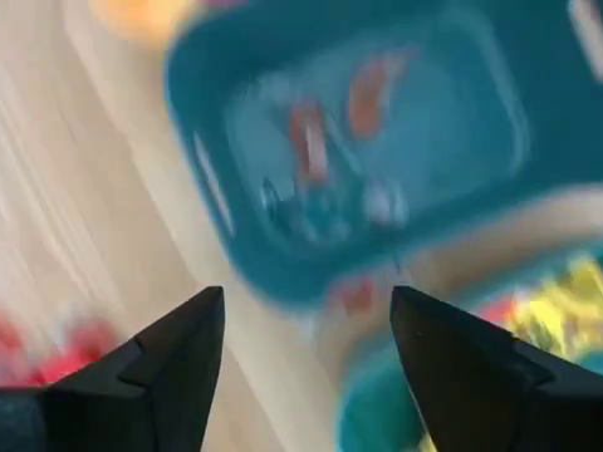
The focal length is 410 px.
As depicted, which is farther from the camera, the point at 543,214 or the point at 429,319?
the point at 543,214

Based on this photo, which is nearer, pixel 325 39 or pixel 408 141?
pixel 325 39

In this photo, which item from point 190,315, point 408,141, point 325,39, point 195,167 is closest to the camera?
point 190,315

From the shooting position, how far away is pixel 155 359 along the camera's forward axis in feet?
0.206

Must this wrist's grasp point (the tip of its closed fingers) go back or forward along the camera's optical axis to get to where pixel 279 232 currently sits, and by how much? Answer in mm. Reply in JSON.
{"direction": "forward", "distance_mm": 138}

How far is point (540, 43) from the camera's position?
222 millimetres

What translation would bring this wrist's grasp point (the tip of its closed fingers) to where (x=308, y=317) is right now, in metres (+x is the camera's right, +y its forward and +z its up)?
(0.002, 0.147, -0.038)

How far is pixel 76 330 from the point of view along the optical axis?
248mm

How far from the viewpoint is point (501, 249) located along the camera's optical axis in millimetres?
262

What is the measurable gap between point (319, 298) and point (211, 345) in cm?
12.0

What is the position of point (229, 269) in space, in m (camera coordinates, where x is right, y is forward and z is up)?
(-0.046, 0.254, -0.027)

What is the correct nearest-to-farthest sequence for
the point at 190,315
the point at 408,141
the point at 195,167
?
the point at 190,315
the point at 195,167
the point at 408,141

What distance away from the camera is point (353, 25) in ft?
0.763

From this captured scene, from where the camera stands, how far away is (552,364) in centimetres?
6.8

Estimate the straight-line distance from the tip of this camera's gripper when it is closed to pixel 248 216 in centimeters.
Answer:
13.9

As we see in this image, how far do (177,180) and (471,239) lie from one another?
188mm

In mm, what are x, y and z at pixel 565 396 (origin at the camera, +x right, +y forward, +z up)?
(36, 57, -23)

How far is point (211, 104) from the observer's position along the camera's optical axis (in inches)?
8.76

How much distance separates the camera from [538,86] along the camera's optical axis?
23.3cm

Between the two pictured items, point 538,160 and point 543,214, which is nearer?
point 538,160

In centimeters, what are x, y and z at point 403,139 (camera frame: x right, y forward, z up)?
(6.1, 25.2, 5.2)

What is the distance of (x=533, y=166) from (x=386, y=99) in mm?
91

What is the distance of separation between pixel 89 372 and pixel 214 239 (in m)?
0.197

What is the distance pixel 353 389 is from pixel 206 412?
19.0cm

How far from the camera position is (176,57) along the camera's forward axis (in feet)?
0.576

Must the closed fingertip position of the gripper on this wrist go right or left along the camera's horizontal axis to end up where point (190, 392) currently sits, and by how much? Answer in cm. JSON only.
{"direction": "left", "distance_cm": 2.2}

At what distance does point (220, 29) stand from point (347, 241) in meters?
0.135
